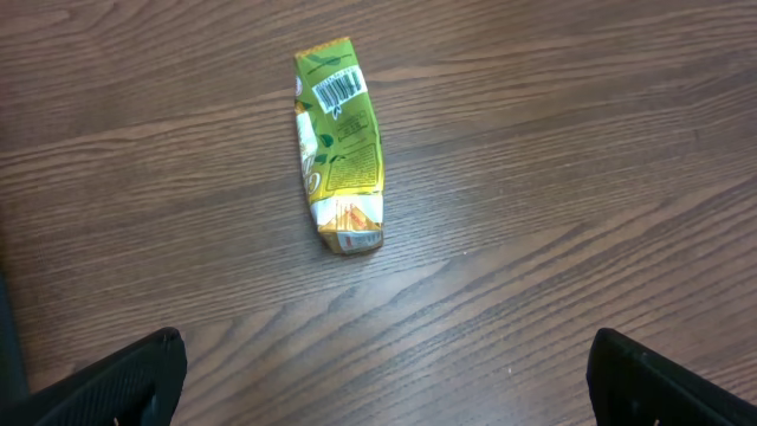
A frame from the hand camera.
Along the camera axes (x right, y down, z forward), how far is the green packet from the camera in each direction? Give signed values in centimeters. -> -2.6, -5.5, 24.0
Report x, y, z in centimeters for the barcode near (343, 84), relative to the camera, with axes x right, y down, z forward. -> -2.3, -8.1, 23.9
